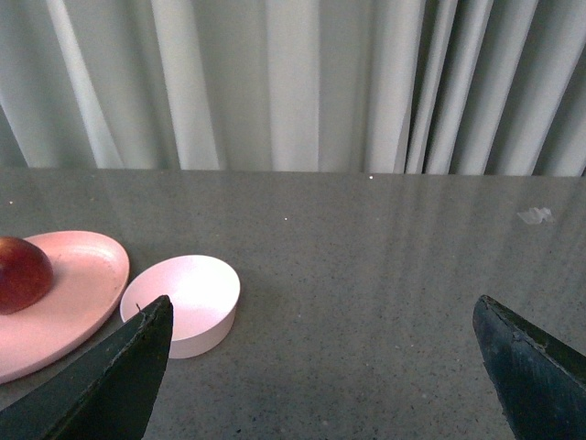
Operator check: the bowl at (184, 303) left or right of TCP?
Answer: left
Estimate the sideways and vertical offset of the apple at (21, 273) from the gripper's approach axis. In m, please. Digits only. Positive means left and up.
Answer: 0.309, -0.177
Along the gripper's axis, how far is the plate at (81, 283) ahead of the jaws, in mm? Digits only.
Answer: 279
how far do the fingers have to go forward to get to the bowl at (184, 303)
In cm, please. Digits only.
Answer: 24.3
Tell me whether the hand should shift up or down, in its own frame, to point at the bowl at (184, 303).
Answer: down
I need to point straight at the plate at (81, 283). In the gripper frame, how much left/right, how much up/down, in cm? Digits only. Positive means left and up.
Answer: 27.4, -22.2
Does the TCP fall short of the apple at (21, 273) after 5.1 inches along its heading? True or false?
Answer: True
